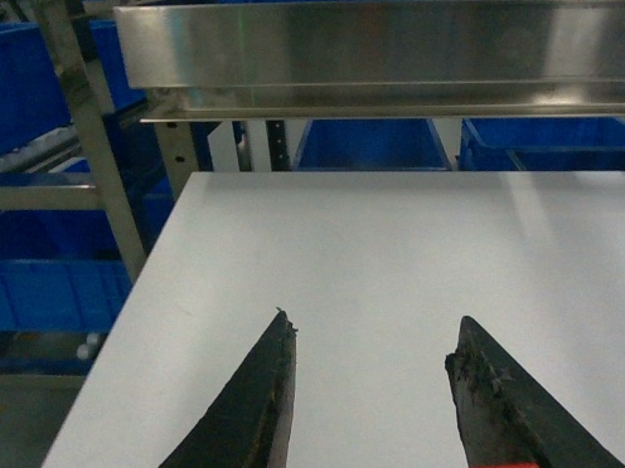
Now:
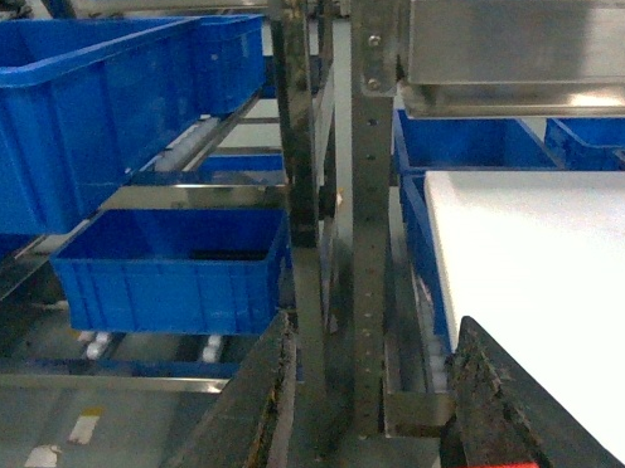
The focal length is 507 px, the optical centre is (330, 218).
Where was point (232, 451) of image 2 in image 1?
on the gripper
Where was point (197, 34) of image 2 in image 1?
hidden
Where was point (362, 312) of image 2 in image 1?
hidden
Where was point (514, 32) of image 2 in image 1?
[210, 36]
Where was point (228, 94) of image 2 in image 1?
hidden
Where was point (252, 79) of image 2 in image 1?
hidden
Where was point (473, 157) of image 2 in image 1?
[393, 158]
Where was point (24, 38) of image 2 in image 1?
out of view
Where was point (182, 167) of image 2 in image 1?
[25, 169]
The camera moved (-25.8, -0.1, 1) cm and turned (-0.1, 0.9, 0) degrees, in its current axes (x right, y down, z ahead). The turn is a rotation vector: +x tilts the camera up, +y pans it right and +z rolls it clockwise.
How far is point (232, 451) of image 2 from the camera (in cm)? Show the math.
Match in image 1: it moves with the camera, so can't triangulate
Depth: about 6.6 cm
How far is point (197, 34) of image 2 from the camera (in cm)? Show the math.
Match in image 1: hidden, so can't triangulate
Depth: about 86.4 cm
